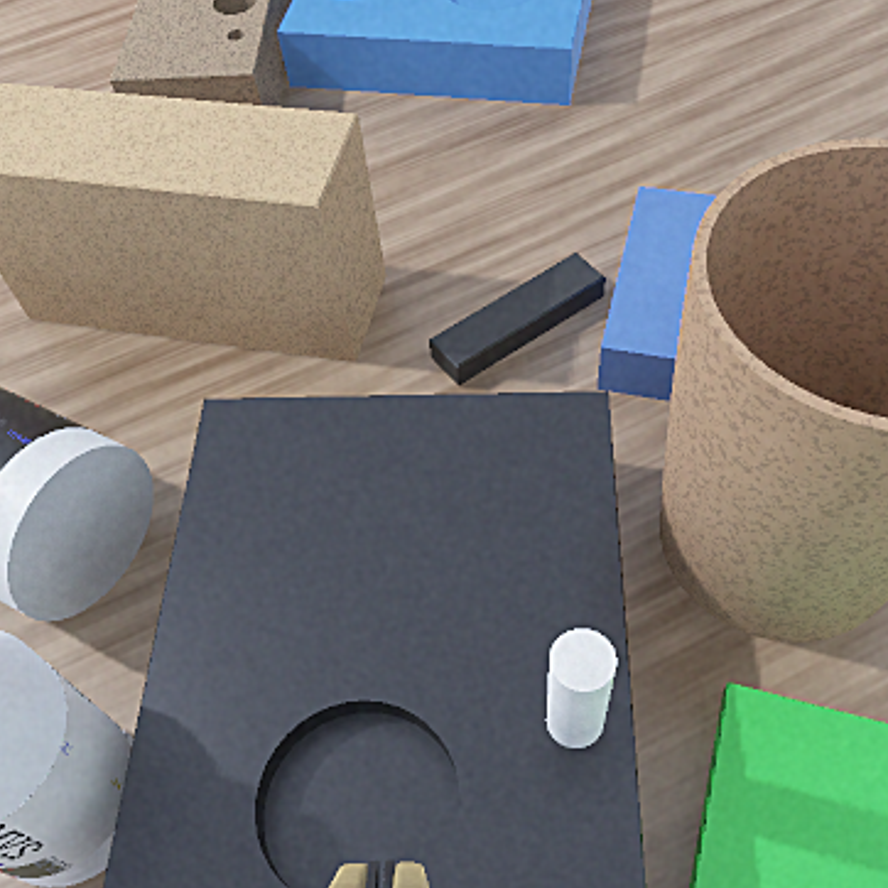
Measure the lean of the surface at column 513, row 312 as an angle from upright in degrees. 89
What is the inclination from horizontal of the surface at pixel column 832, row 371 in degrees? 86
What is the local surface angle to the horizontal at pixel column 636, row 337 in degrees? 0
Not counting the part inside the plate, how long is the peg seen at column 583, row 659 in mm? 42
